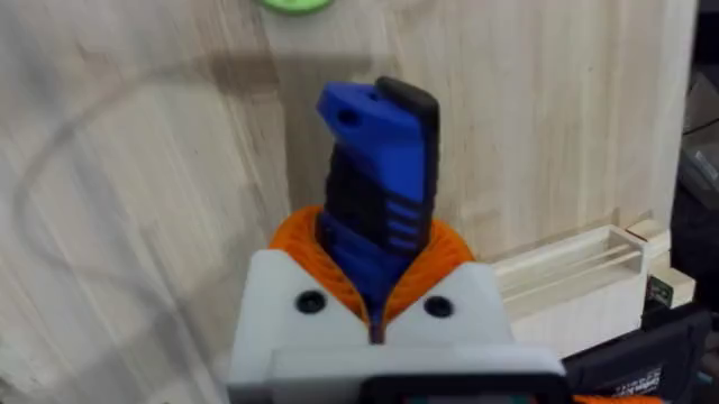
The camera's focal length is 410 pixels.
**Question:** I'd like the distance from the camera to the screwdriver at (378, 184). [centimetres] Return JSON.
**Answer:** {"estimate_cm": 16.1}

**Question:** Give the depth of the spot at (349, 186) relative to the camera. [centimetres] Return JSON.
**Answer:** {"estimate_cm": 16.6}

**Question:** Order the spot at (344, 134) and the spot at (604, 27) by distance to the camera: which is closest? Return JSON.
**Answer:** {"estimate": "spot at (344, 134)"}

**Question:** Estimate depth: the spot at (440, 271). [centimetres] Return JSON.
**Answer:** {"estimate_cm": 16.0}

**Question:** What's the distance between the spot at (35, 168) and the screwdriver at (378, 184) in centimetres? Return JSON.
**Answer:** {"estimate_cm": 26.9}

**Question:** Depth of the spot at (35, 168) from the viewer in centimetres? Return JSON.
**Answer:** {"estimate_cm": 28.8}

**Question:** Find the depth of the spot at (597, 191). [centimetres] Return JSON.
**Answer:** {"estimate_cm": 44.5}

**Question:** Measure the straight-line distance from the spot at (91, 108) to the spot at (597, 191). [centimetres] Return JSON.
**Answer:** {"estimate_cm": 47.3}

